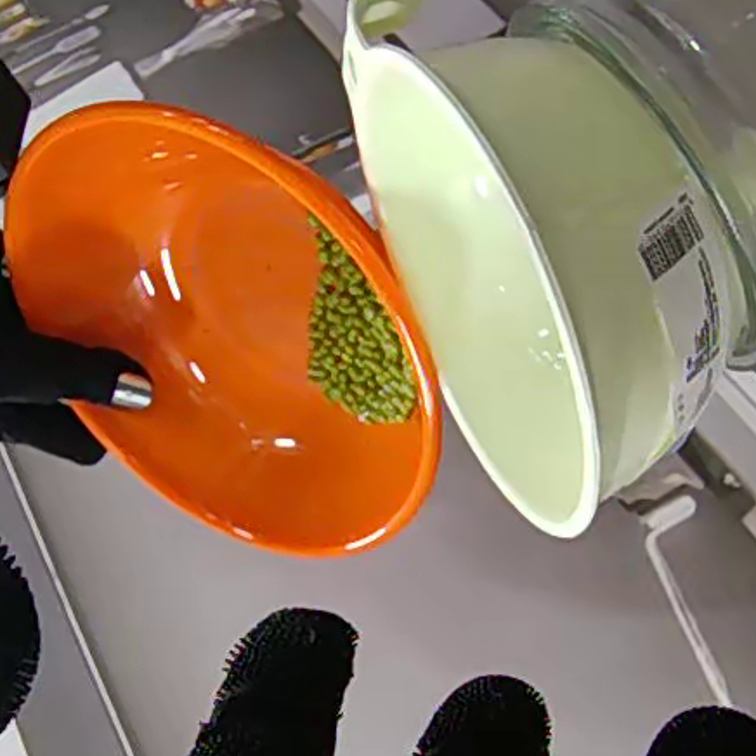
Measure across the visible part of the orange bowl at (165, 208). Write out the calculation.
Physical size ≈ 16.6 cm
Edges: (104, 104), (355, 550)
Size in the image = √((355 − 104)² + (550 − 104)²) = 512 px
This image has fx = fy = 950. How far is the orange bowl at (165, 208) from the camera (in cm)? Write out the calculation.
Distance from the camera = focal length × physical size ÷ size in the image = 950 × 16.6 ÷ 512 = 30.8 cm
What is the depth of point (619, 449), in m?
0.183
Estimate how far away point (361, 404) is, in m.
0.339
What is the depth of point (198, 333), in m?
0.365
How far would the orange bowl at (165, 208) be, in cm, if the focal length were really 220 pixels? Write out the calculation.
Distance from the camera = focal length × physical size ÷ size in the image = 220 × 16.6 ÷ 512 = 7.1 cm
